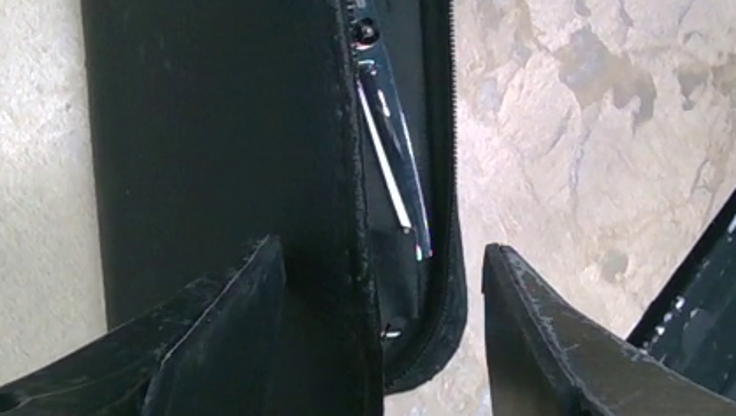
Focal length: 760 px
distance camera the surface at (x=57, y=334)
0.21 m, roughly.
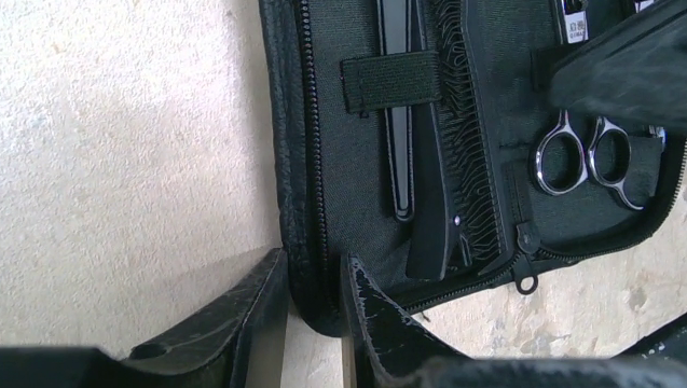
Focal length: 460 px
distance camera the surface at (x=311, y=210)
0.14 m, roughly.
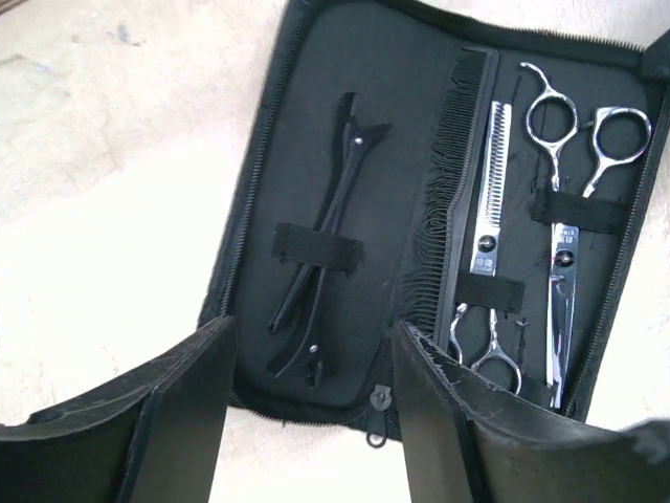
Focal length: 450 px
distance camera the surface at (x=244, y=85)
0.24 m, roughly.
